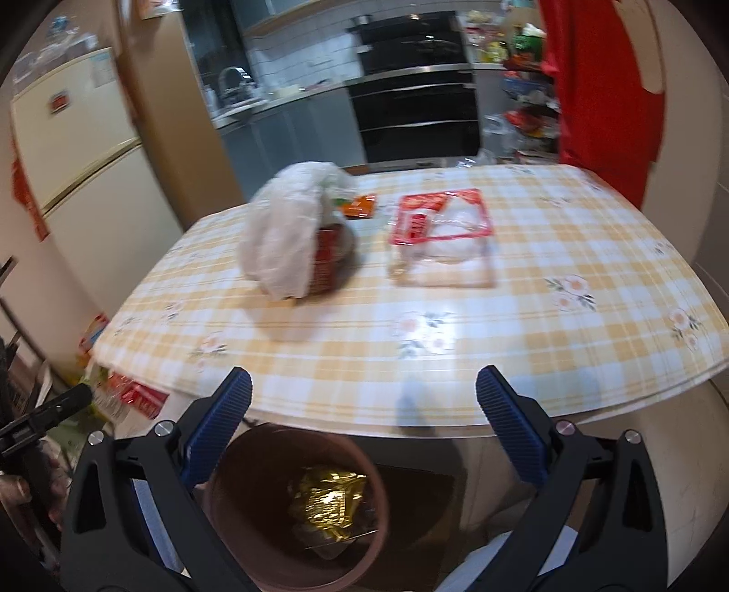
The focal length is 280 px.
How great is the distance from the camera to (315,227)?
12.25 inches

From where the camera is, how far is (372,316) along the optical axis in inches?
12.46

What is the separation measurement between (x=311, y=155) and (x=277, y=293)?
6.234 feet

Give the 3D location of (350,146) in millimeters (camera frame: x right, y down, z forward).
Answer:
(-116, -1139, 1995)

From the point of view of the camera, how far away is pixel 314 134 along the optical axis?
189.6cm

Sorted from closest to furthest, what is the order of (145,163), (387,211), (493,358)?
1. (493,358)
2. (387,211)
3. (145,163)

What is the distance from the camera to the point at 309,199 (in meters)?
0.31

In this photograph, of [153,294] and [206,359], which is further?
[153,294]

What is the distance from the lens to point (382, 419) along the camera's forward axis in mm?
224

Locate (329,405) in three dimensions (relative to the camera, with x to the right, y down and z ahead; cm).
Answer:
(-3.3, 10.6, 24.5)

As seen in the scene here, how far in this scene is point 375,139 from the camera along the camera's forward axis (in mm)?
1909

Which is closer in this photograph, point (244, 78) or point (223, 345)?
point (223, 345)

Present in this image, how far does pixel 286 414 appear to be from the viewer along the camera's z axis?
0.25m

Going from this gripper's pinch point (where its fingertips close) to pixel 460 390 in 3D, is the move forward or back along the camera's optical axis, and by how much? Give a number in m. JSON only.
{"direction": "forward", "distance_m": 0.096}

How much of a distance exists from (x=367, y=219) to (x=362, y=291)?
7.36 inches

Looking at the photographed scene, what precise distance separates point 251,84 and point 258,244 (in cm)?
257.8

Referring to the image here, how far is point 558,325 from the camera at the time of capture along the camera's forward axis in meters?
0.24

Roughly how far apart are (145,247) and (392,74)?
5.920 feet

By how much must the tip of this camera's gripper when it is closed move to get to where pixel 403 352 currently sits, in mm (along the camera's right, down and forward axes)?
(36, 23, 142)

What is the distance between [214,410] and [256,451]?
1.206 ft

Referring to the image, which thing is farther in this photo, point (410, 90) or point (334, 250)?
point (410, 90)

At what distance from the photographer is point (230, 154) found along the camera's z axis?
3.879 feet

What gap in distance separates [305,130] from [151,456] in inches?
84.92

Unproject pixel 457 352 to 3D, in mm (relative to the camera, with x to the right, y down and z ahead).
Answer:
(88, 58, 255)

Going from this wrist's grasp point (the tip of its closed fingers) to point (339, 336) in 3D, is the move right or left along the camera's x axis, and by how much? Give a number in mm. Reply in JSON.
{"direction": "left", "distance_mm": 30}

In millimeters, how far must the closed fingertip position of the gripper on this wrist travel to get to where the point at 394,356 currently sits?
146

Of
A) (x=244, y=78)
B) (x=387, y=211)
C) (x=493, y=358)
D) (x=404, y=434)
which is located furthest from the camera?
(x=244, y=78)
